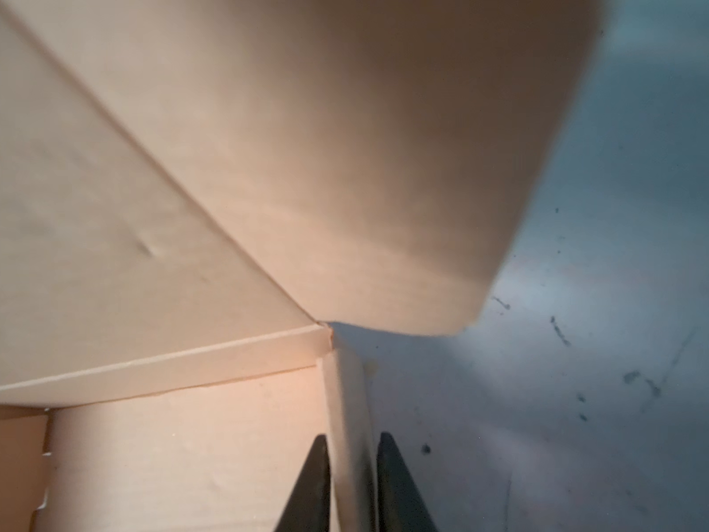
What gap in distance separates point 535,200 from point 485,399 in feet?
0.243

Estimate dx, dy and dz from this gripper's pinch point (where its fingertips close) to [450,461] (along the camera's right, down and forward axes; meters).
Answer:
(0.036, 0.009, 0.010)

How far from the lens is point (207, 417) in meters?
0.127

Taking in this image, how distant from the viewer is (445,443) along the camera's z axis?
10.4 cm

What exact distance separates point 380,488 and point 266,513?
6.5 centimetres

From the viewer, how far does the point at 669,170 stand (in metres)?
0.112

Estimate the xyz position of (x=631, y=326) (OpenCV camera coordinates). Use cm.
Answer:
(9.2, 1.9, 10.0)

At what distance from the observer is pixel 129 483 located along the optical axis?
0.128m

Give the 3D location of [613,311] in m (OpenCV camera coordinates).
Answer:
(0.088, 0.014, 0.103)

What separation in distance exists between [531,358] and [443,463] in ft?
0.151

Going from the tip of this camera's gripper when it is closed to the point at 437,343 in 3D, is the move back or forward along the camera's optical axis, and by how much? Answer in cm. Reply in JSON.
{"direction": "forward", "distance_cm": 2.2}

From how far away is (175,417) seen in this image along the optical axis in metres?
0.131

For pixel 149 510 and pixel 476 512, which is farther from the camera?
pixel 149 510

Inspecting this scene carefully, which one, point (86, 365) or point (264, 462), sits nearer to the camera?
point (86, 365)

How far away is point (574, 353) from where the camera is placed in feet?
0.334

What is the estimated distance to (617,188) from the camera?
11.4 cm

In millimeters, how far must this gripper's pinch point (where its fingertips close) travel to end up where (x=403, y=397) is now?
30

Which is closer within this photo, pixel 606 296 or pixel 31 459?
pixel 606 296

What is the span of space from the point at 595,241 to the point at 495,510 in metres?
0.094

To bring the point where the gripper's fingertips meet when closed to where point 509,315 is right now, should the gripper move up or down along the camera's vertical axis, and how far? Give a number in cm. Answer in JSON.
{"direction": "up", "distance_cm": 3.7}

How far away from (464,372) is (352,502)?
0.188 ft

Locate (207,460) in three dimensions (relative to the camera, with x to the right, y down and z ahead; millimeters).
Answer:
(-62, 77, 122)

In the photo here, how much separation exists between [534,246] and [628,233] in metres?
0.030

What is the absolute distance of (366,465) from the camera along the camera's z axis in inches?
3.55

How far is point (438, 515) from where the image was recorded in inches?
3.86
